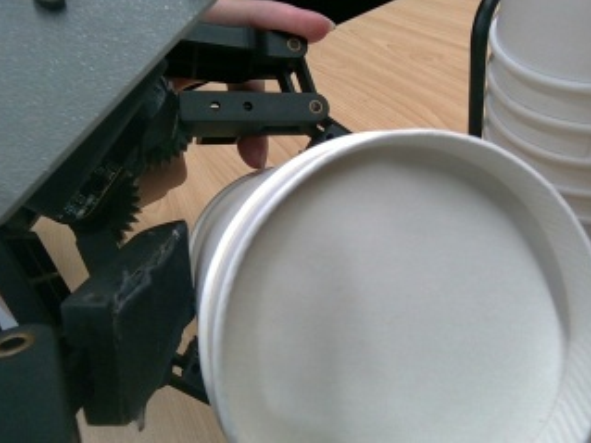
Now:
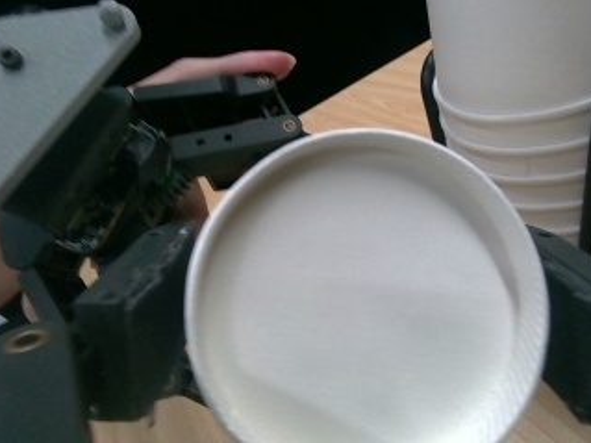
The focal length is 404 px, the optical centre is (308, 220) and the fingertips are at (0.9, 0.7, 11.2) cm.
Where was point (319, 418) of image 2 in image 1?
out of view
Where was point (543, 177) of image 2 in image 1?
out of view
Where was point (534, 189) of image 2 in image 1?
[586, 173]
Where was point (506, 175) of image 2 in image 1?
[559, 153]
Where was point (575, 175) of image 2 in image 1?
out of view
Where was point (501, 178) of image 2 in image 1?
[550, 156]
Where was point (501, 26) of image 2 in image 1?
out of view
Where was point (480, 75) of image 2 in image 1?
[564, 27]
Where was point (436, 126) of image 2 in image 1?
[475, 81]
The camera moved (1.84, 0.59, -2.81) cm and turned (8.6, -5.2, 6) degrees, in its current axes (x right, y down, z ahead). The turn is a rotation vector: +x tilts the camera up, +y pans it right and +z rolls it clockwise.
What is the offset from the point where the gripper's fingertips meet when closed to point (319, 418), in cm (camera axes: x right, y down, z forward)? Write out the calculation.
In image 1: out of view, so can't triangulate
Estimated depth ≈ 7.1 cm
Right of the camera = (x - centre x) × depth / focal length = (319 - 308) × 7.1 / 404 = 0.2 cm
Down from the camera = (y - centre y) × depth / focal length = (418 - 220) × 7.1 / 404 = 3.5 cm
Offset = (right, down, depth) - fingertips = (0.2, 3.5, 7.1) - (0.9, 0.7, 11.2) = (-0.7, 2.8, -4.1) cm
If I closed now, would that point be between the fingertips? maybe
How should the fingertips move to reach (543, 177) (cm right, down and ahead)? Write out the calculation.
In image 1: out of view, so can't triangulate
Estimated depth ≈ 15.7 cm
Right of the camera = (x - centre x) × depth / focal length = (543 - 308) × 15.7 / 404 = 9.1 cm
Down from the camera = (y - centre y) × depth / focal length = (177 - 220) × 15.7 / 404 = -1.7 cm
Offset = (right, down, depth) - fingertips = (9.1, -1.7, 15.7) - (0.9, 0.7, 11.2) = (8.2, -2.4, 4.5) cm
If I closed now, would that point be between the fingertips? no
